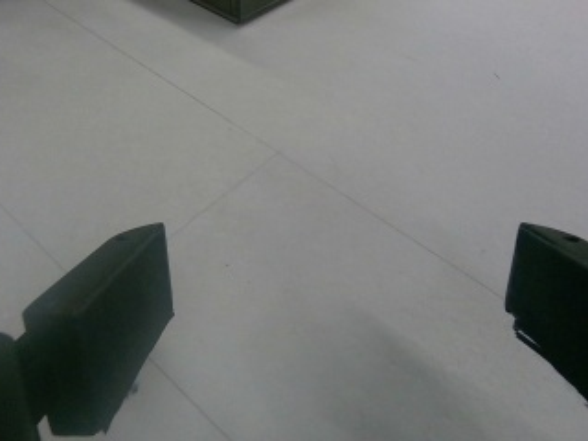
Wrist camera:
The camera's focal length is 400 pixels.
closer to viewer the spot at pixel (x=192, y=219) vs the spot at pixel (x=17, y=315)	the spot at pixel (x=17, y=315)
depth reading for the spot at pixel (x=528, y=285)	8.5 centimetres
the spot at pixel (x=107, y=147) camera range	18.0 centimetres
the spot at pixel (x=168, y=24) z-depth	23.9 centimetres
the spot at pixel (x=375, y=351) distance to camera	13.7 centimetres
est. distance the spot at pixel (x=528, y=285) to the spot at pixel (x=192, y=219)	12.1 centimetres
the spot at pixel (x=94, y=408) distance to camera	6.6 centimetres
